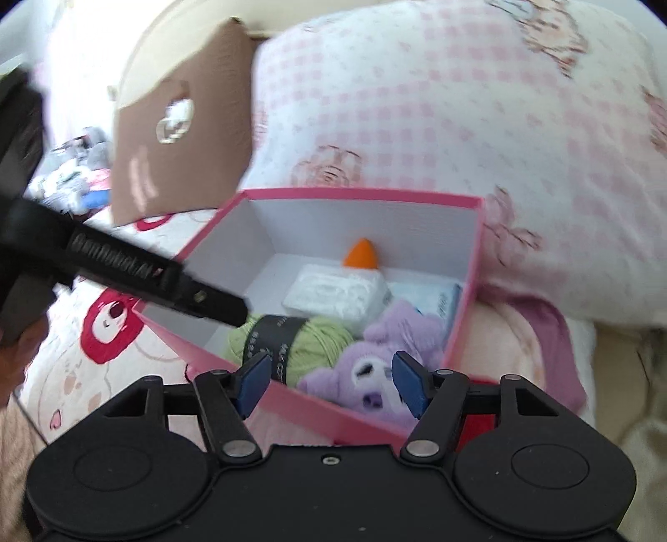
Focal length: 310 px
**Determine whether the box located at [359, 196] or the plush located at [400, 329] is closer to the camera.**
The plush

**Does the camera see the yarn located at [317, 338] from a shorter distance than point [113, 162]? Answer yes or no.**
Yes

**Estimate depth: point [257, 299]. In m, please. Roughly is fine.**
0.38 m

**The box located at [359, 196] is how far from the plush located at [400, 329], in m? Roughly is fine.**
0.15 m

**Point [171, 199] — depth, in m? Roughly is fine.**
0.63 m

